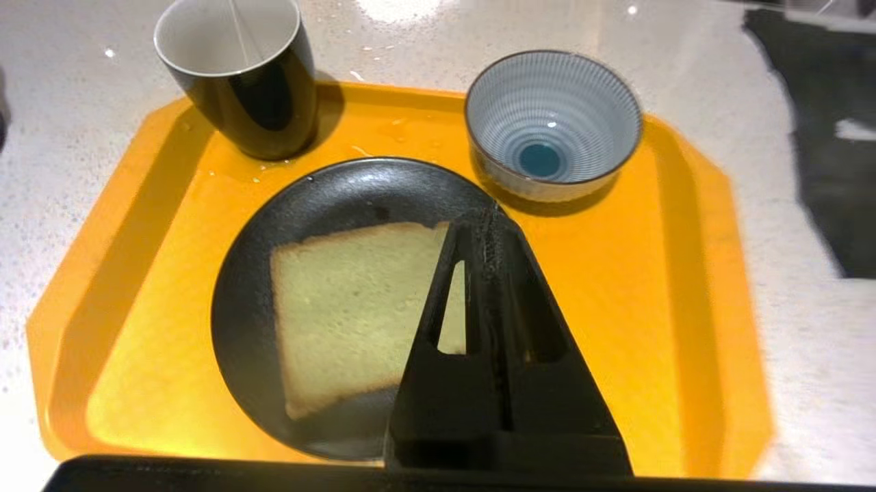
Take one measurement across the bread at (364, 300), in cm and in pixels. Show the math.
Actual span ≈ 9.9 cm
Edge pixels: (355, 229), (376, 391)
Span in pixels = sqrt((376 - 355)^2 + (391 - 229)^2) = 163 px
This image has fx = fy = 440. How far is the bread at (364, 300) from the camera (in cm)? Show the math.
Distance from the camera = focal length * actual span / span in pixels = 440 * 9.9 / 163 = 26.7 cm
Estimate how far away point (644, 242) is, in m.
0.305
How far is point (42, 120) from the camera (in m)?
0.352
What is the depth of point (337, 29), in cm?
40.2
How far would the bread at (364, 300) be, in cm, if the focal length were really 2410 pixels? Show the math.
Distance from the camera = focal length * actual span / span in pixels = 2410 * 9.9 / 163 = 146.4 cm
